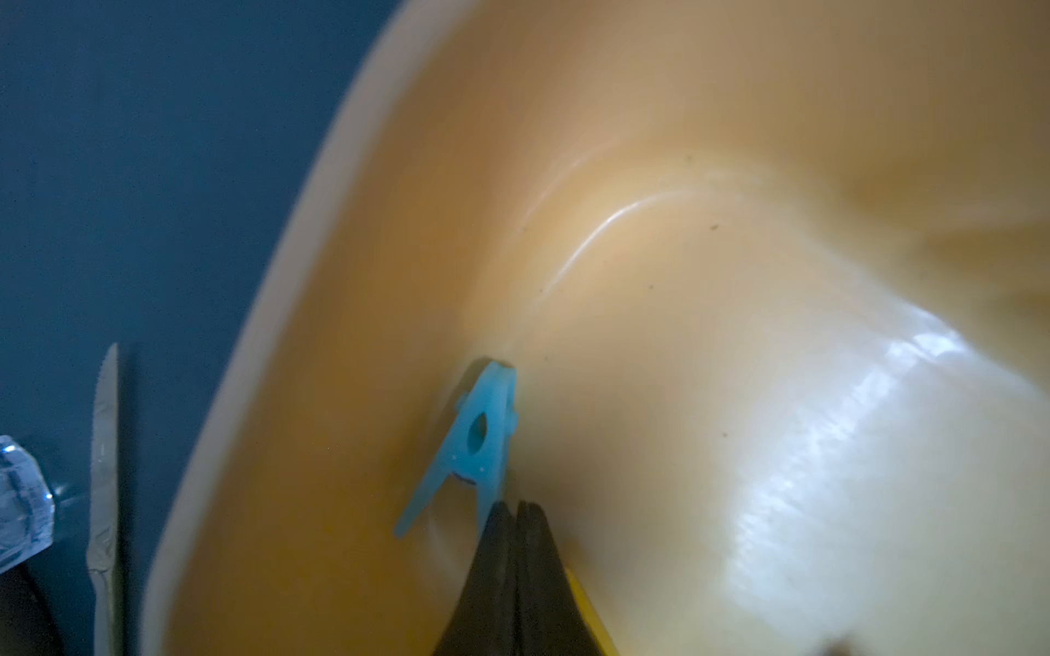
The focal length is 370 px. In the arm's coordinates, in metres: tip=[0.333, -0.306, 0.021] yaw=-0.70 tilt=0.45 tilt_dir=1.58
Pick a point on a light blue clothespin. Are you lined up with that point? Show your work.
Light blue clothespin: at (472, 454)
Going straight down, the gripper lands at: (529, 511)
Offset right in the picture ≈ -0.012 m
Offset up in the picture ≈ 0.019 m
Picture right, in the arm's axes = (cos(yaw), sin(yaw)) = (cos(-0.70), sin(-0.70)) = (0.765, -0.644)
Picture up, in the arm's axes = (-sin(yaw), cos(yaw)) = (0.644, 0.765)
Move = offset right × picture right + offset up × picture up = -0.012 × (0.765, -0.644) + 0.019 × (0.644, 0.765) = (0.003, 0.022) m
New position = tip + move = (0.333, -0.306) + (0.003, 0.022) = (0.336, -0.284) m
Length of the move = √(0.003² + 0.022²) = 0.022 m
Lined up (within 0.02 m)? 0.022 ≥ 0.02, so no
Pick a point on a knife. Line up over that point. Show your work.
Knife: at (104, 572)
Going straight down, the gripper lands at: (529, 511)
Offset right in the picture ≈ -0.211 m
Offset up in the picture ≈ -0.071 m
Picture right, in the arm's axes = (cos(yaw), sin(yaw)) = (cos(-0.70), sin(-0.70)) = (0.765, -0.644)
Picture up, in the arm's axes = (-sin(yaw), cos(yaw)) = (0.644, 0.765)
Move = offset right × picture right + offset up × picture up = -0.211 × (0.765, -0.644) + (-0.071) × (0.644, 0.765) = (-0.207, 0.082) m
New position = tip + move = (0.333, -0.306) + (-0.207, 0.082) = (0.126, -0.224) m
Length of the move = √((-0.207)² + 0.082²) = 0.223 m
Lined up before moving (within 0.02 m)? 0.223 ≥ 0.02, so no
